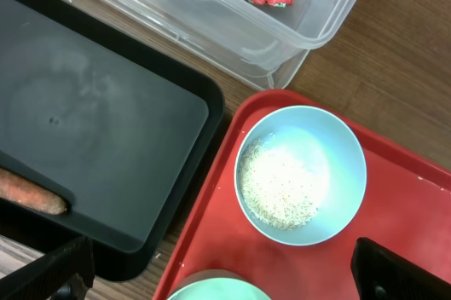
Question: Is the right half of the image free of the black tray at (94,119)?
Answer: yes

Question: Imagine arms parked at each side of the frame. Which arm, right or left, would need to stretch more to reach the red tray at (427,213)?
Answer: left

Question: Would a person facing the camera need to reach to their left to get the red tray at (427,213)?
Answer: yes

